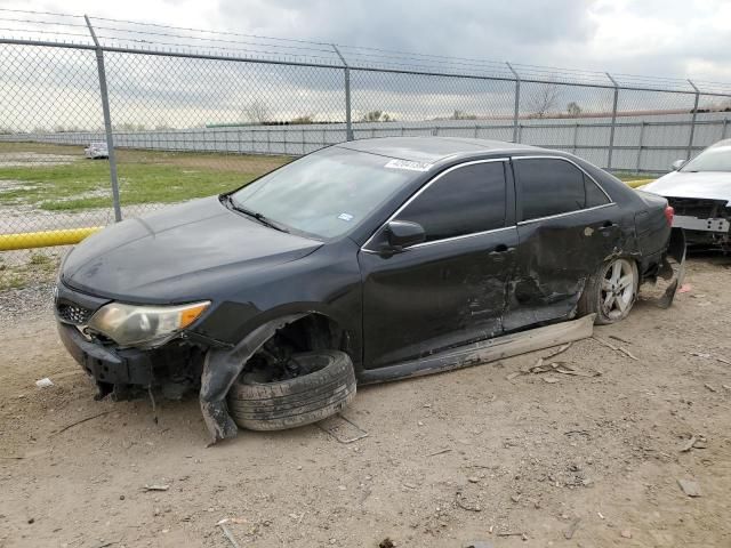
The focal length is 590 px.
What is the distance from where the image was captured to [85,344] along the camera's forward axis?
125 inches

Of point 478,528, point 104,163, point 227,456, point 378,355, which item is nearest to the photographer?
point 478,528

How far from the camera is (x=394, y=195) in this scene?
385 cm

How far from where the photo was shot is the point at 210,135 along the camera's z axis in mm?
19766

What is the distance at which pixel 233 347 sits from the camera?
10.4 feet

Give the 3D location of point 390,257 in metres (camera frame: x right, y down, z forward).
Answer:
(0.15, -0.10, 3.70)

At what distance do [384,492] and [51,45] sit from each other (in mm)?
5347

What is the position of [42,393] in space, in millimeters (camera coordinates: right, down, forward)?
(-2104, 778, 3840)

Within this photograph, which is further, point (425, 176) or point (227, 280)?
point (425, 176)

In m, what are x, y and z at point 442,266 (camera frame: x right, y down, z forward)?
(0.51, -0.05, 3.93)

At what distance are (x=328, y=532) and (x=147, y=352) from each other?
1.29m

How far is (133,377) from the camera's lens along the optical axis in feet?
10.0

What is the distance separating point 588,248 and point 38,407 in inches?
165

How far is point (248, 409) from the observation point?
3.27 metres

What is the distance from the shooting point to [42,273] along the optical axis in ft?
21.9

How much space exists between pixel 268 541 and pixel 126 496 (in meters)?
0.80

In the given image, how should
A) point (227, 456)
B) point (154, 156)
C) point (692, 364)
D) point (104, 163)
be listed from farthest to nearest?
point (104, 163), point (154, 156), point (692, 364), point (227, 456)

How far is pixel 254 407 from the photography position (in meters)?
3.26

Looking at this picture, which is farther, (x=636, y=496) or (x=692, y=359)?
(x=692, y=359)

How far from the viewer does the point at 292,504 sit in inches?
111

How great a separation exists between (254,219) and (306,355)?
3.47 feet

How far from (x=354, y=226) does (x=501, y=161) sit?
1.42m

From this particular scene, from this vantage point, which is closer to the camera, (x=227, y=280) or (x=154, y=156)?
(x=227, y=280)
